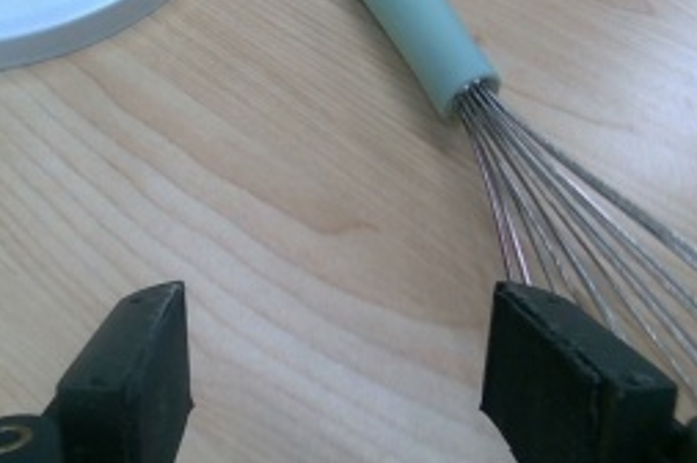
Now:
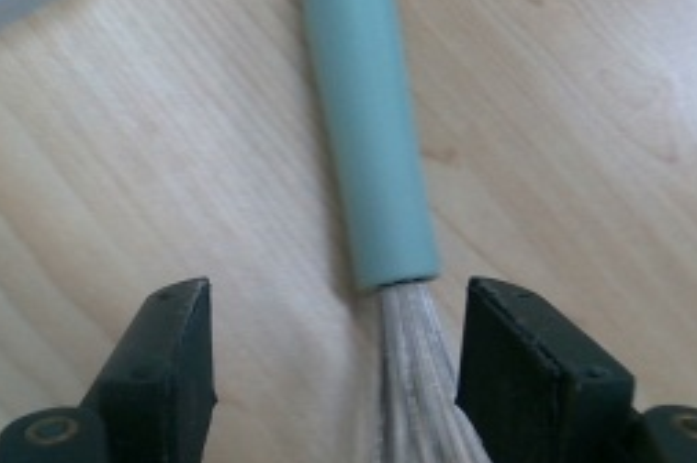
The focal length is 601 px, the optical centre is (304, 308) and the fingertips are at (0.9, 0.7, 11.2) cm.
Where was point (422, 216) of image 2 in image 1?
[471, 41]
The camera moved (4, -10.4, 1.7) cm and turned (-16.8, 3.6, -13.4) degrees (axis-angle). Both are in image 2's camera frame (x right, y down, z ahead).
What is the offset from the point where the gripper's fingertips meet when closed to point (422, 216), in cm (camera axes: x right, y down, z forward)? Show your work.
In image 1: (471, 41)
Lens distortion: small
Corrected for the turn = (471, 41) rotated by (16.8, -3.6, 13.4) degrees = (548, -144)
Disparity in y = -144 - 216 = -360 px
Pixels from centre = -144 - 308 = -452 px
Depth = (focal length × move down - pixels from centre × move ahead) / disparity = (601 × (-10.4) - (-452) × 1.7) / (-360) = (-6250.4 - (-768.4)) / (-360) = -5482 / (-360) = 15.2 cm
Right of the camera = (x - centre x) × depth / focal length = (422 - 304) × 15.2 / 601 = 3.0 cm
Down from the camera = (y - centre y) × depth / focal length = (216 - 308) × 15.2 / 601 = -2.3 cm
From the fingertips = (right, down, depth) - fingertips = (3.0, -2.3, 15.2) - (0.9, 0.7, 11.2) = (2.1, -3.0, 4.0) cm
Between the fingers? no
